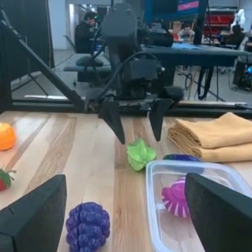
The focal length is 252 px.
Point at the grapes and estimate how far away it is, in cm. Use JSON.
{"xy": [87, 230], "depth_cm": 25.7}
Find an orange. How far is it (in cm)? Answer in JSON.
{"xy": [0, 136], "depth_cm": 48.5}
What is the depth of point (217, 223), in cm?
8.1
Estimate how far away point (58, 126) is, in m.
0.62
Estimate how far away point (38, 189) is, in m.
0.09
